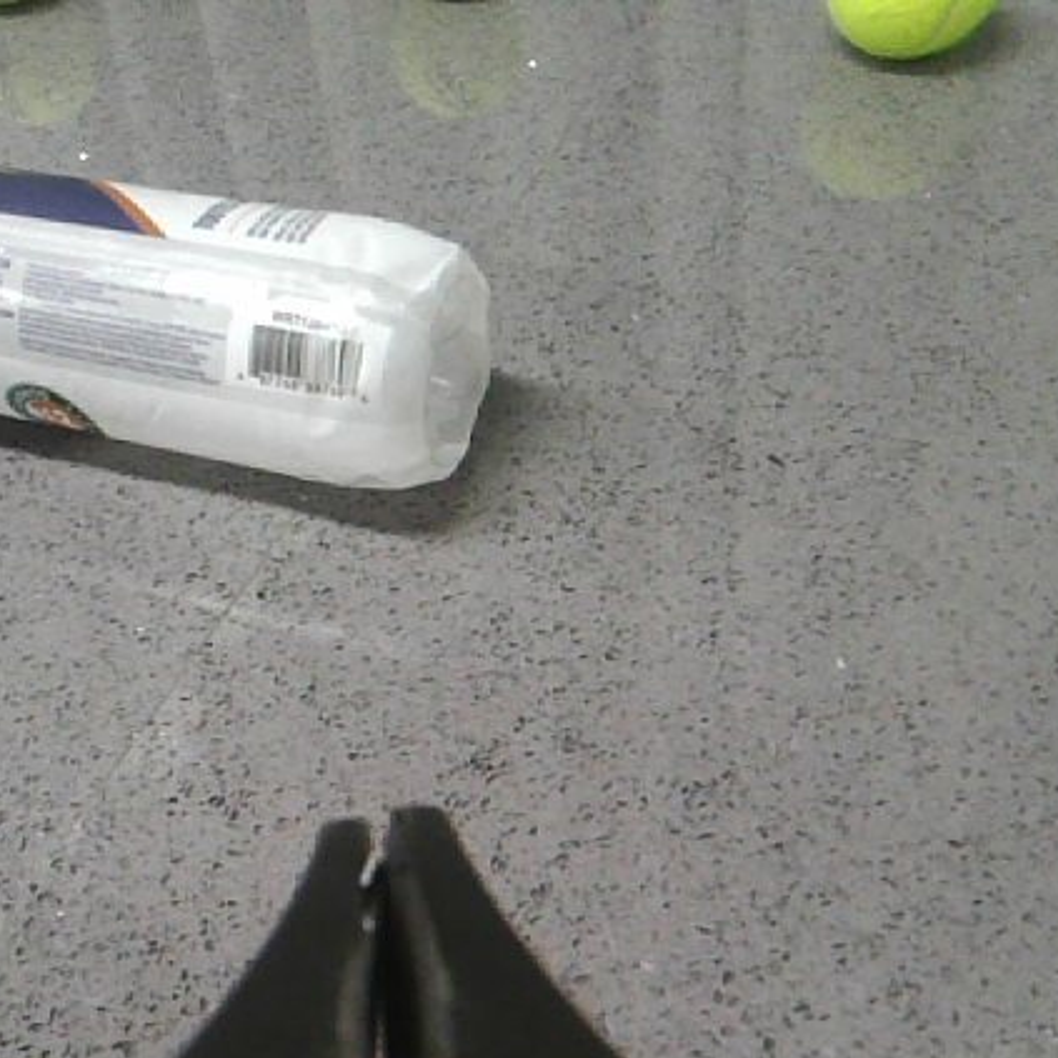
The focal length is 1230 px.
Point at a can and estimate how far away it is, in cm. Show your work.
Pixel: (308, 343)
Edges: (94, 430), (143, 187)
Apparent span = √((143 - 94)² + (430 - 187)²) = 248 px
Actual span ≈ 6.9 cm
Depth = focal length × actual span / apparent span = 1230 × 6.9 / 248 = 34.2 cm
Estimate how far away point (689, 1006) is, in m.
0.25
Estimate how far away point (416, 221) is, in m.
0.46
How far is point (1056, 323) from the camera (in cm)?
38.3
